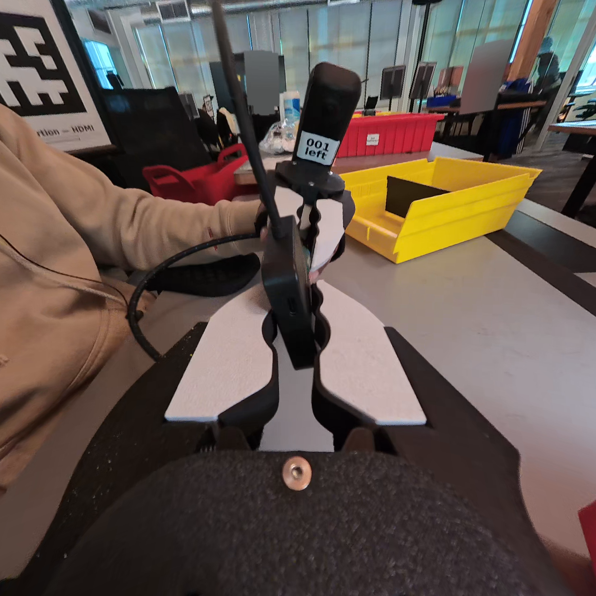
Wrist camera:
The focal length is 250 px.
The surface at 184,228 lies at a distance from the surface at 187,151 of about 97.6 centimetres.
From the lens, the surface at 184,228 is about 36.4 centimetres away.
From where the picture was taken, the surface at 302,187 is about 24.2 centimetres away.
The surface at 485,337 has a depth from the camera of 27.5 centimetres.
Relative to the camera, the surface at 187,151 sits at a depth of 110.6 centimetres.
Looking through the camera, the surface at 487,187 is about 38.0 centimetres away.
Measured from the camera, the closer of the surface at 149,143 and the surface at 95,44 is the surface at 149,143.
